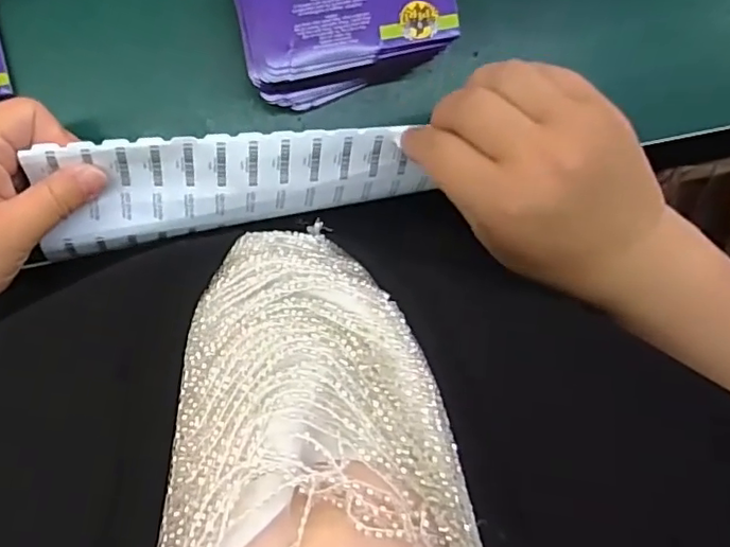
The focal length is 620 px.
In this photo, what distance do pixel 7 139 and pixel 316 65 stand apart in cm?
14.8

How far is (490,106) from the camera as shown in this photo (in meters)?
0.266

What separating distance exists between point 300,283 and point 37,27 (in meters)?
0.225

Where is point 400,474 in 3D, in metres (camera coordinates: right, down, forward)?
(0.010, 0.064, 0.211)

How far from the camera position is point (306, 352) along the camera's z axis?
0.225m

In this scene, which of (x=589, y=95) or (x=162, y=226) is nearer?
(x=589, y=95)

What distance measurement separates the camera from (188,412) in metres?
0.207

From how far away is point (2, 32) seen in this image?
12.35 inches

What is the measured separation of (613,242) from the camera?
279 mm

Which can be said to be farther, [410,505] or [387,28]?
[387,28]

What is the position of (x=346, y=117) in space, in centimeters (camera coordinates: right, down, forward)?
(-1.3, -9.3, 36.2)

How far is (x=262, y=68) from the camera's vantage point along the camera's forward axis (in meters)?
0.301

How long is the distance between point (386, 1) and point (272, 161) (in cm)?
9.5

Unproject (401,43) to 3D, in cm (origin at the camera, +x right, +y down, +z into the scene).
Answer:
(1.6, -11.2, 29.9)

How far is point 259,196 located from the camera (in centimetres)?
31.6

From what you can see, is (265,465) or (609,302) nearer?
(265,465)

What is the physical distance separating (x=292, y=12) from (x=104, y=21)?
122mm

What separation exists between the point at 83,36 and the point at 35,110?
8.3 cm

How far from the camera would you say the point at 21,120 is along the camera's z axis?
10.39 inches

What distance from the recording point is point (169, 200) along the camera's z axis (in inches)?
12.06

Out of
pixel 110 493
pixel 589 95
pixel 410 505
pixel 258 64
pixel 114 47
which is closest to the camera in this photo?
pixel 110 493

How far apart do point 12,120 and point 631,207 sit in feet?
0.900

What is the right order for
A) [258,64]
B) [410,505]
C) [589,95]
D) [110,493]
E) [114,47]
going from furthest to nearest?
[114,47] → [258,64] → [589,95] → [410,505] → [110,493]
